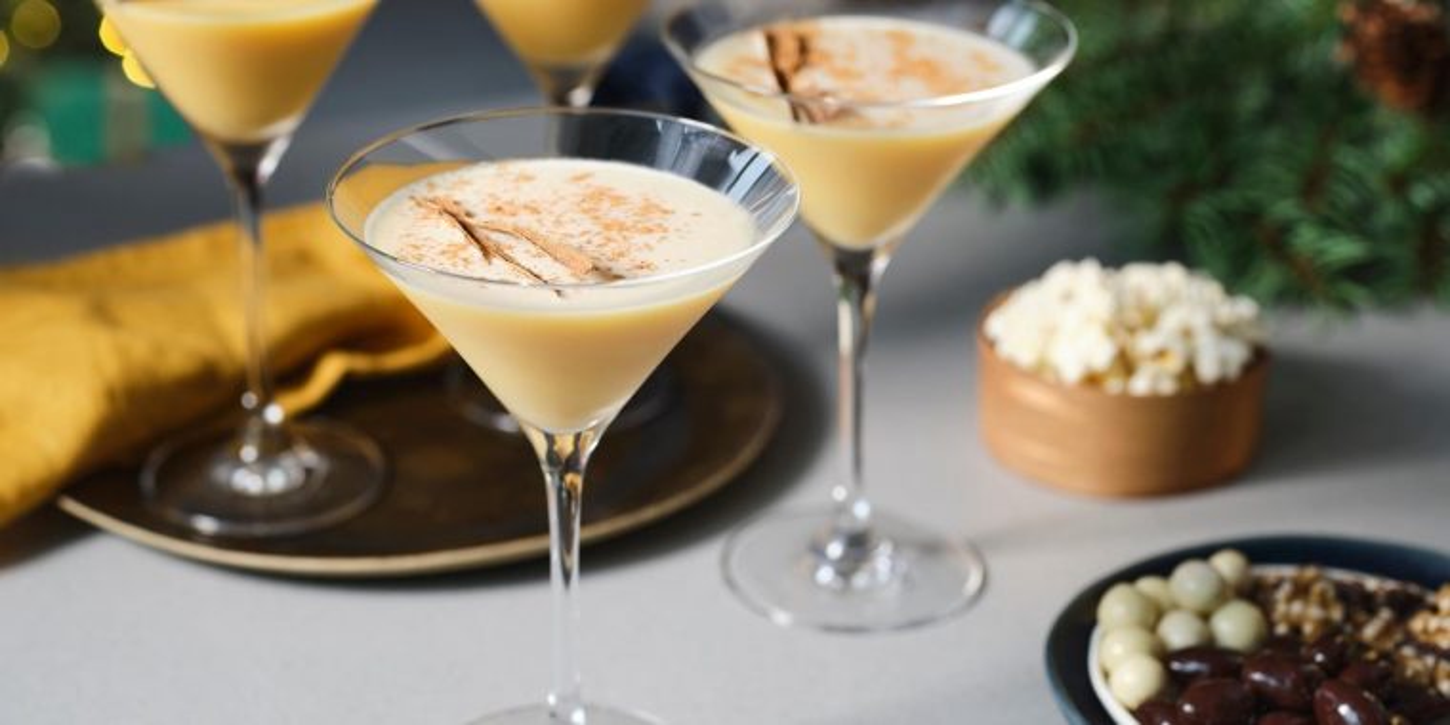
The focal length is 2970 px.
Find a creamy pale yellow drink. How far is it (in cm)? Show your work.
Position in the image: (559, 273)
Edge pixels: (369, 243), (731, 281)
Span in the image = sqrt((731 - 369)^2 + (281 - 243)^2) = 364 px
True span: about 8.6 cm
Distance = focal length * true span / span in the image = 2970 * 8.6 / 364 = 70.2 cm
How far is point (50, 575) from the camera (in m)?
0.822
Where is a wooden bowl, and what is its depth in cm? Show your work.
Position in the image: (1118, 428)
Edge pixels: (981, 420), (1256, 439)
Span in the image = sqrt((1256 - 981)^2 + (439 - 420)^2) = 276 px
True span: about 8.0 cm
Distance = focal length * true span / span in the image = 2970 * 8.0 / 276 = 86.1 cm
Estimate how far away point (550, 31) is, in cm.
93.2
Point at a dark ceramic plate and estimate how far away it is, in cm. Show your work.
Position in the image: (489, 474)
Edge pixels: (71, 514), (775, 416)
Span in the image = sqrt((775 - 71)^2 + (514 - 416)^2) = 711 px
True span: about 20.7 cm
Distance = focal length * true span / span in the image = 2970 * 20.7 / 711 = 86.5 cm
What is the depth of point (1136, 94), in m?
0.987
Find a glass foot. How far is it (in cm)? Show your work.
Position in the image: (855, 580)
Edge pixels: (724, 565), (985, 580)
Span in the image = sqrt((985 - 724)^2 + (580 - 565)^2) = 261 px
True span: about 7.4 cm
Distance = focal length * true span / span in the image = 2970 * 7.4 / 261 = 84.2 cm
